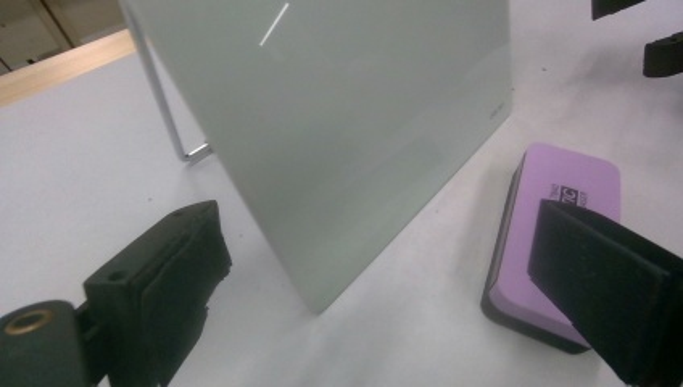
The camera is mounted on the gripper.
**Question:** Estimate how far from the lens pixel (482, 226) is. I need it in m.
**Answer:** 0.204 m

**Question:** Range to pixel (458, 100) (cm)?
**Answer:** 21.0 cm

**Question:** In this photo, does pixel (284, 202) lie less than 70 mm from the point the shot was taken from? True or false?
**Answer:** false

